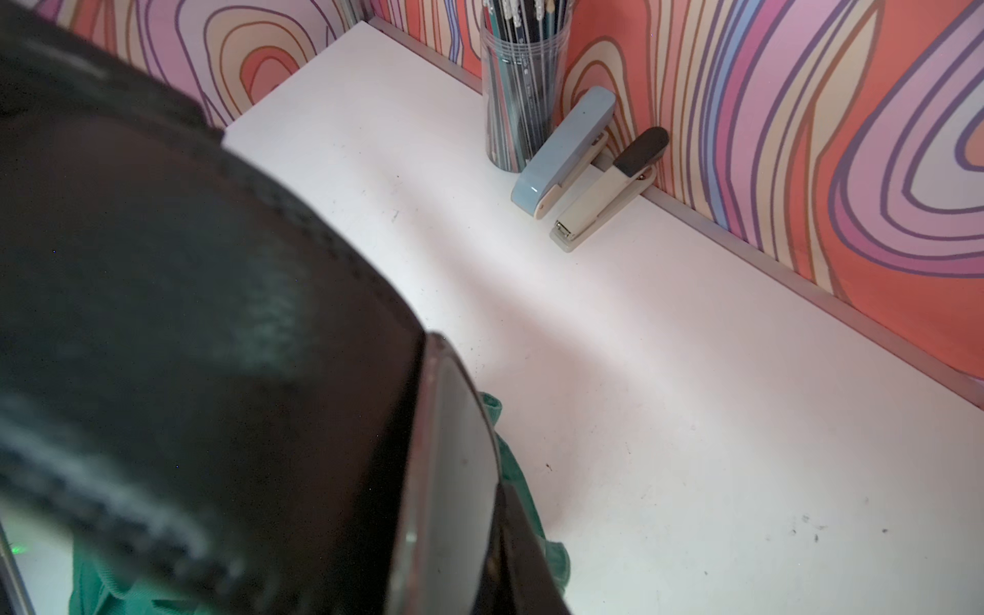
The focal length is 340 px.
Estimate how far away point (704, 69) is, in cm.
32.7
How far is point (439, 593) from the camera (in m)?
0.051
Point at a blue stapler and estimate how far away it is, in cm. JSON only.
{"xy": [579, 137], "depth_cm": 38.5}
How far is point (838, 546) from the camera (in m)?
0.289
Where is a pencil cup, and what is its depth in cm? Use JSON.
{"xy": [520, 67], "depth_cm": 32.8}
